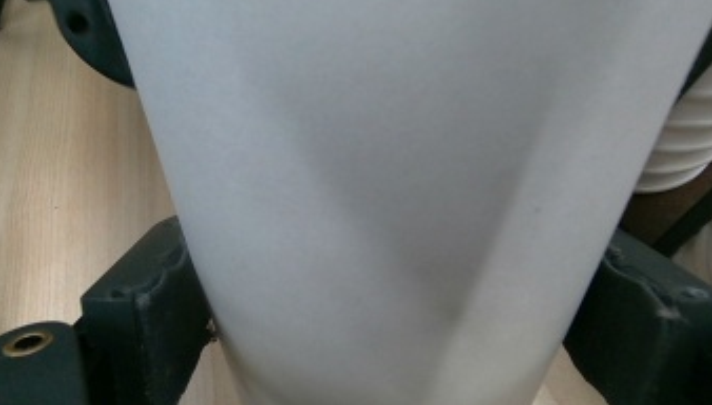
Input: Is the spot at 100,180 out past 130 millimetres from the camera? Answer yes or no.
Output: Yes
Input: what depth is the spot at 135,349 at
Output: The spot at 135,349 appears at a camera distance of 66 millimetres.
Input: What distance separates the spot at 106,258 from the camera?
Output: The spot at 106,258 appears at a camera distance of 202 millimetres.
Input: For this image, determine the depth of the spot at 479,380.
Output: Measured from the camera, the spot at 479,380 is 69 millimetres away.
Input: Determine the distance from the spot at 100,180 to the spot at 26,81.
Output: distance from the spot at 100,180 to the spot at 26,81 is roughly 98 millimetres
